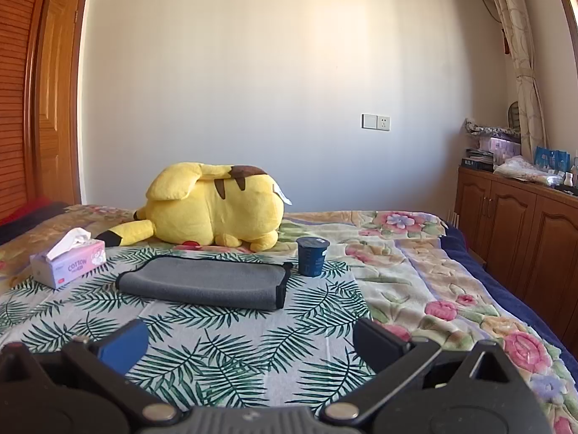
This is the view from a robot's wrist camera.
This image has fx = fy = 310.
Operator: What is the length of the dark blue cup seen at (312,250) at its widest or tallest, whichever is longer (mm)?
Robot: About 79 mm.
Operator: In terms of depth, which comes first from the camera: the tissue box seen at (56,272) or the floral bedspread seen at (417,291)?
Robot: The tissue box.
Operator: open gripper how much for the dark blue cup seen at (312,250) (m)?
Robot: About 0.053 m.
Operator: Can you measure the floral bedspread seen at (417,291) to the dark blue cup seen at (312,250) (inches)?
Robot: About 9.7 in.
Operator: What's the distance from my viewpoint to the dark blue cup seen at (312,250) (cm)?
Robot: About 59.1 cm.
